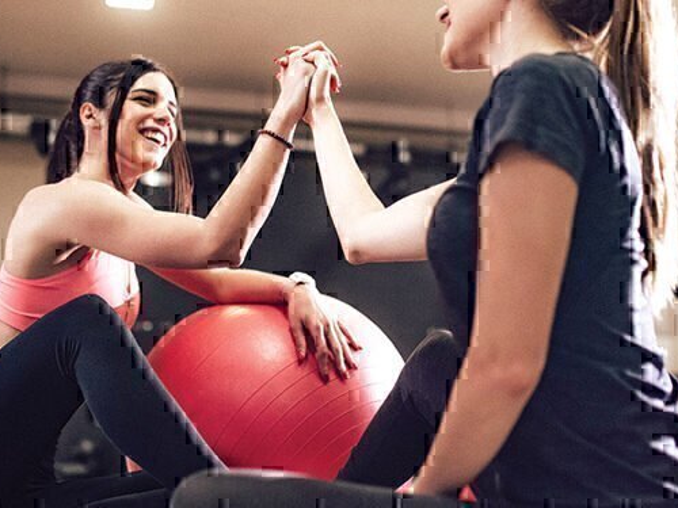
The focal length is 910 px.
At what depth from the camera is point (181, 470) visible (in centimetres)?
144

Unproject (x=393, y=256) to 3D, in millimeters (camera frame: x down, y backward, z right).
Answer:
(4, -1389, 84)

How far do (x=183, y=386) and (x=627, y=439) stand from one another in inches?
41.4

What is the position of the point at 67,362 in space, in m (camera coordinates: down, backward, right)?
(0.19, -1.55, -0.47)

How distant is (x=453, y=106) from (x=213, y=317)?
22.8ft

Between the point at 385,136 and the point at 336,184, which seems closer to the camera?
the point at 336,184

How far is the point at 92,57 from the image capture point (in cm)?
723

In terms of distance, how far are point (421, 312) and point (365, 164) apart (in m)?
1.45

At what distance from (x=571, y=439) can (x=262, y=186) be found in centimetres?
94

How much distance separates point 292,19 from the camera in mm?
6532

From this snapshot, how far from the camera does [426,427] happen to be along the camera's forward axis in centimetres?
146

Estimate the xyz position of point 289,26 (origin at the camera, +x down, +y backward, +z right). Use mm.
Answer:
(-1677, -6661, -365)

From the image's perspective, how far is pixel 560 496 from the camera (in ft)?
2.93

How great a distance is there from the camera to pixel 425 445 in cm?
147

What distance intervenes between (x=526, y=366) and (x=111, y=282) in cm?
132

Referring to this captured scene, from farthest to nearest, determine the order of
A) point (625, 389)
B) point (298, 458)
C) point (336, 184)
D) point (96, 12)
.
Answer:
point (96, 12), point (298, 458), point (336, 184), point (625, 389)

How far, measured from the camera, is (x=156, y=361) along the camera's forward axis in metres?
1.87

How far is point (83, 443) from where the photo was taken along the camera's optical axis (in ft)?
21.2

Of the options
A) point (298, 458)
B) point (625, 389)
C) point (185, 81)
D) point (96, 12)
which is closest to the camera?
point (625, 389)

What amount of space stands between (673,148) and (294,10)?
549cm

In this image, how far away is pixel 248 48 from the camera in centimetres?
707

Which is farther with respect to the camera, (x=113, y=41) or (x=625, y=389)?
(x=113, y=41)

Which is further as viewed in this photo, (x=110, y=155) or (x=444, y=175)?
(x=444, y=175)
